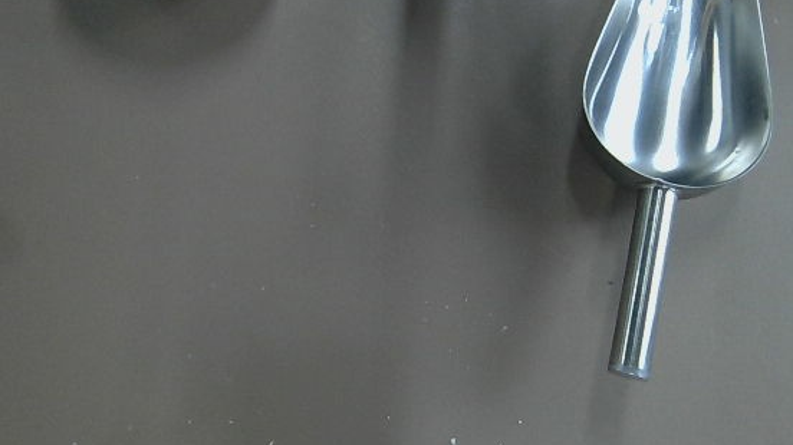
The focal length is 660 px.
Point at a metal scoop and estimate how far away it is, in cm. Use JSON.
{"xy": [677, 88], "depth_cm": 35.9}
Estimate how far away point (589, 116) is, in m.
0.339
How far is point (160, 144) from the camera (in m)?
0.382
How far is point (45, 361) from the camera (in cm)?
36.5
